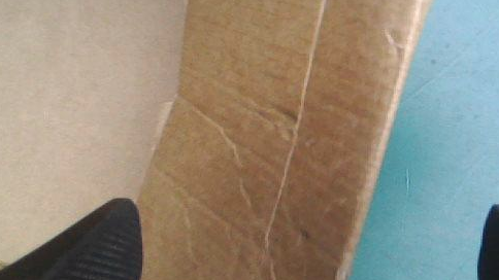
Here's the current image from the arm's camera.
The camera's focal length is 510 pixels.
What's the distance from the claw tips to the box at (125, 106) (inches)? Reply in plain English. The box lies roughly 5.9 inches from the fingertips.
